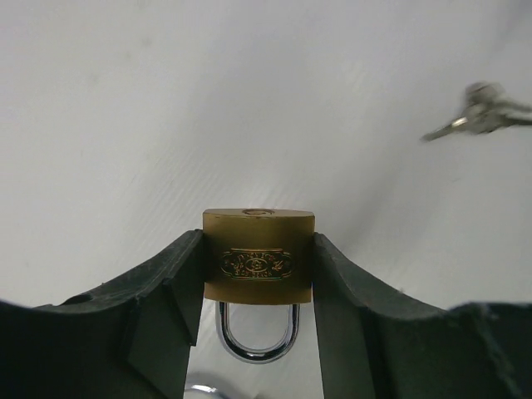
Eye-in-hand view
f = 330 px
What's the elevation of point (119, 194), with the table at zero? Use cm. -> 0.0
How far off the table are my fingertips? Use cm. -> 6.6
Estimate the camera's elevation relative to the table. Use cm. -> 21.6
